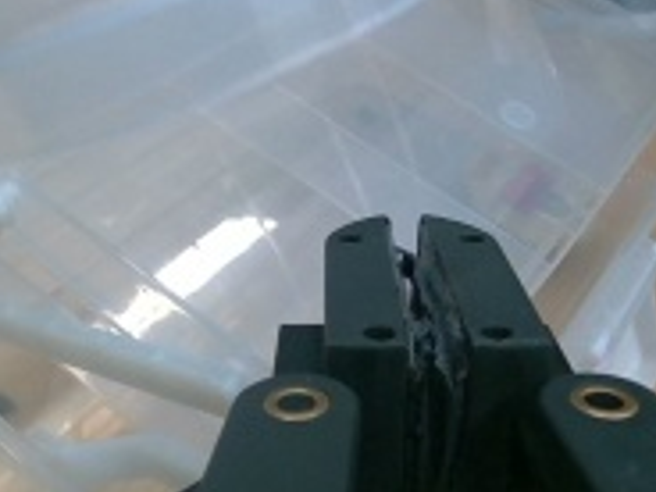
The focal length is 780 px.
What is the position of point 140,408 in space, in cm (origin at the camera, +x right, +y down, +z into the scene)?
(-7.1, 6.1, 29.1)

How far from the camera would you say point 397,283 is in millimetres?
101

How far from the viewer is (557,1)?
15.05 inches

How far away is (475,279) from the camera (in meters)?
0.100

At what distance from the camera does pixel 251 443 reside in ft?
0.229

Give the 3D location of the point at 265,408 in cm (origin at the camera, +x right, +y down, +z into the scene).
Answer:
(-0.6, 1.6, 7.6)

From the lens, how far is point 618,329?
0.764ft

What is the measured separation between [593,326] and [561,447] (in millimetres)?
176

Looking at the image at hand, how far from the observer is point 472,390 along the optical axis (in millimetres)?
83

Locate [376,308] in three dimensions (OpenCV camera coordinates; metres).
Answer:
(0.006, 0.008, 0.093)

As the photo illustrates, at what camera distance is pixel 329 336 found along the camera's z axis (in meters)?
0.087

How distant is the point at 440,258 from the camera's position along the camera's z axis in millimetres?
111

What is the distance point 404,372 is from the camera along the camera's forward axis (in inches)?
3.36
